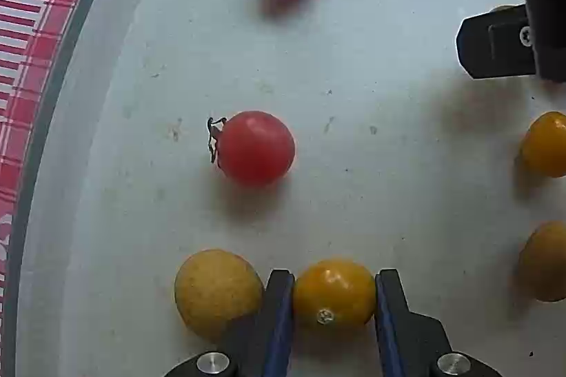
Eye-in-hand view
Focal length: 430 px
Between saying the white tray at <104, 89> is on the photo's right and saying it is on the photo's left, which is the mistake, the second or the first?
the first
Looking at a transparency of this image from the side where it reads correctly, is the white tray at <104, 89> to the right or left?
left
